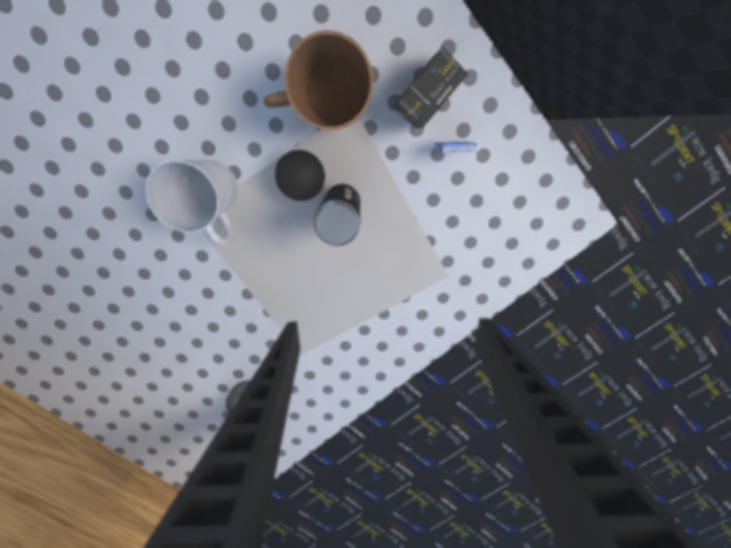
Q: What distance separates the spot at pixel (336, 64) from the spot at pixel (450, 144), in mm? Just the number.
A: 176
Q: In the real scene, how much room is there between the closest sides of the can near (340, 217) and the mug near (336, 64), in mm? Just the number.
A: 72
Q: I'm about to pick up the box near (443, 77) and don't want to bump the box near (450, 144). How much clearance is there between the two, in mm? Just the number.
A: 33
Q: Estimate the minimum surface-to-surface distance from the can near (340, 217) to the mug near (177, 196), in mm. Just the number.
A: 118
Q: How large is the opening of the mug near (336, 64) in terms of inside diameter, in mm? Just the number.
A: 84
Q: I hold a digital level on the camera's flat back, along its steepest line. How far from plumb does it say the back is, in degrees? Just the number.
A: 68
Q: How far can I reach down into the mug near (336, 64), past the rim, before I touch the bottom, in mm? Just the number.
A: 110
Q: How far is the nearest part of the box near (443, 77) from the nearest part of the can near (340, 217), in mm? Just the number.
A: 114
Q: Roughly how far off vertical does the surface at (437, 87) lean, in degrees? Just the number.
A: 90
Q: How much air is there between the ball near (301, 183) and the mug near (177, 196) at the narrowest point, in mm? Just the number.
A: 61
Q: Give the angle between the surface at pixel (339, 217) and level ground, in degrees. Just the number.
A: 0
